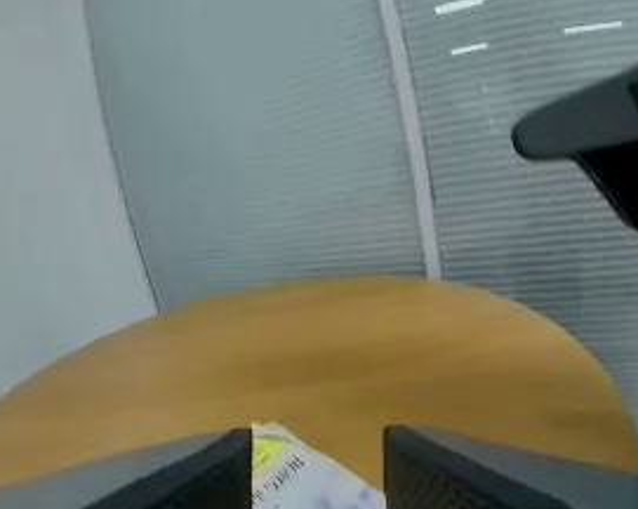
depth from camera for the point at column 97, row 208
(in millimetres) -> Maybe 1304 mm.
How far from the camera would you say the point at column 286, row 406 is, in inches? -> The point at column 286, row 406 sits about 16.8 in away.
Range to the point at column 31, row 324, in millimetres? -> It's 1178 mm away.
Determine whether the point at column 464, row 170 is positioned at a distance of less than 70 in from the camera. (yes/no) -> Yes.
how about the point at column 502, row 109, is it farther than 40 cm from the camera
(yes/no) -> Yes.
